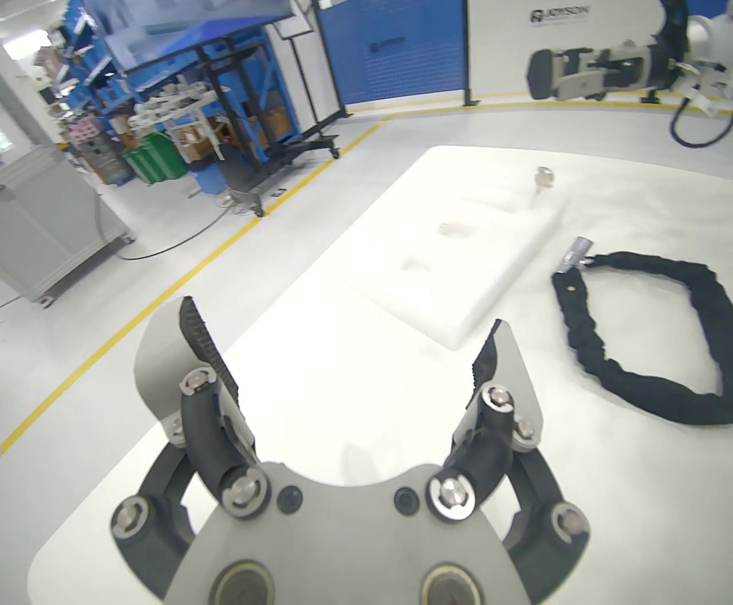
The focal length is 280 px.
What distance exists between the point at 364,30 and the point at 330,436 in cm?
370.7

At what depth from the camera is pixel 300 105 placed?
2834mm

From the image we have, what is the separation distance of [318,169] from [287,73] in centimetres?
114.4

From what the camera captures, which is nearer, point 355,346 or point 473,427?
point 473,427

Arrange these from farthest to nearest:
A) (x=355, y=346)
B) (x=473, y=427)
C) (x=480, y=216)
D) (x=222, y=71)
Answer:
(x=222, y=71)
(x=480, y=216)
(x=355, y=346)
(x=473, y=427)

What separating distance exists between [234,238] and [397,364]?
6.469ft

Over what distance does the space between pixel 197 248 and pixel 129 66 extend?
1.105 metres

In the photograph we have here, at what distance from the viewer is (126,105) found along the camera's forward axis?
11.799ft

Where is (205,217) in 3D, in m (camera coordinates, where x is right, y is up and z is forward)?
(-1.280, 0.796, 2.386)

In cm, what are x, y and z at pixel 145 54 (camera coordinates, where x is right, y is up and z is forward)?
(-114.6, 141.0, 138.1)

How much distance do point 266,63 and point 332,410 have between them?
3.291m

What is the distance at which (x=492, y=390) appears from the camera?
0.085 m

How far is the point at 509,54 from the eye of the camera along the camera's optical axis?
7.028 feet

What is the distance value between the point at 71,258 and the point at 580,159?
3.168 metres

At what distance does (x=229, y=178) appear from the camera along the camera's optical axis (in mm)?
2087

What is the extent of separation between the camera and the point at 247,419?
308 mm

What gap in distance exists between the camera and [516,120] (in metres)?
2.083

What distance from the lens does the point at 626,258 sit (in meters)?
0.314

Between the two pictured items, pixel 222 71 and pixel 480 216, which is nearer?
pixel 480 216

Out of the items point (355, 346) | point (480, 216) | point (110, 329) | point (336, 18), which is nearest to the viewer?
point (355, 346)

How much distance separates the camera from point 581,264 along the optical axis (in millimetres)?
339

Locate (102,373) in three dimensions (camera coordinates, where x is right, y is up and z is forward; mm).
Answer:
(-1306, -346, 1375)

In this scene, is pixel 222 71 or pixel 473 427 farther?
pixel 222 71
